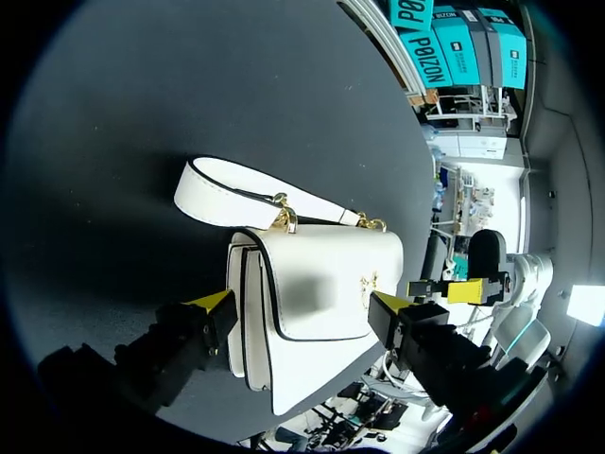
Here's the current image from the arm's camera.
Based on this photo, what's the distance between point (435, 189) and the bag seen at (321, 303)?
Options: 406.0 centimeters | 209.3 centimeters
406.0 centimeters

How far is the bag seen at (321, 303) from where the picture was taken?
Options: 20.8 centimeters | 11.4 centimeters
11.4 centimeters

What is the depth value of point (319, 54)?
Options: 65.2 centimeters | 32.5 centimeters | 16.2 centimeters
16.2 centimeters

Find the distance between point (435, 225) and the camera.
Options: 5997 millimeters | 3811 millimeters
3811 millimeters

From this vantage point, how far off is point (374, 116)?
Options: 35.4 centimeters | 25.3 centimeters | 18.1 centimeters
25.3 centimeters

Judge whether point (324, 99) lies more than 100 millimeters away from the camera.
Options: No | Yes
Yes

